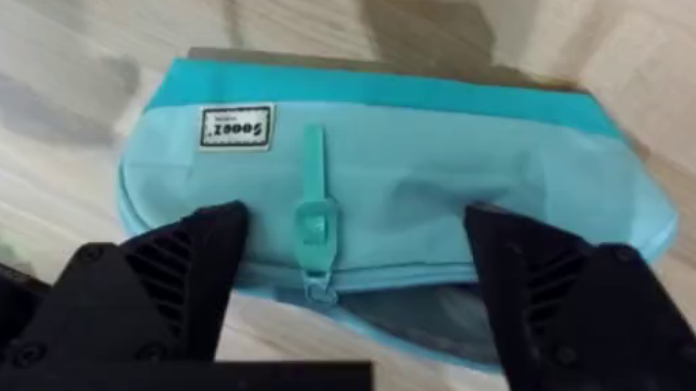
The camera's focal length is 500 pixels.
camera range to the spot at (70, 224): 32.6 cm
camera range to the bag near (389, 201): 19.4 cm
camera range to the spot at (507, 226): 15.5 cm
